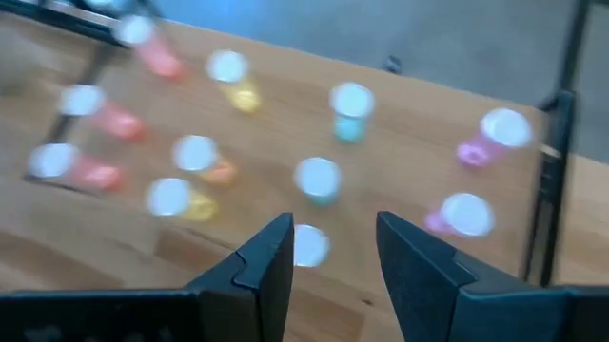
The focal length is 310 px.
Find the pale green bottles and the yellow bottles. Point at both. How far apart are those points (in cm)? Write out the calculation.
Pale green bottles: pixel (319, 179), depth ~ 20.9 cm
Yellow bottles: pixel (172, 198), depth ~ 21.2 cm
Gap in the image plane ~ 10.2 cm
Depth gap = 21.2 - 20.9 = 0.3 cm
Total distance = sqrt(gap in the image plane**2 + depth gap**2) = sqrt(10.2**2 + 0.3**2) = 10.2 cm
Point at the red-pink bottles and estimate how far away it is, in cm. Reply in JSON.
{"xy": [95, 112], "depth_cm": 23.8}
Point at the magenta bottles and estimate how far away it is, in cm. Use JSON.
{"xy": [461, 214], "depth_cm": 19.7}
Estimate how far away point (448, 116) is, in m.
0.280
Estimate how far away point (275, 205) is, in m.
0.269
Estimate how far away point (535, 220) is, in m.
0.244
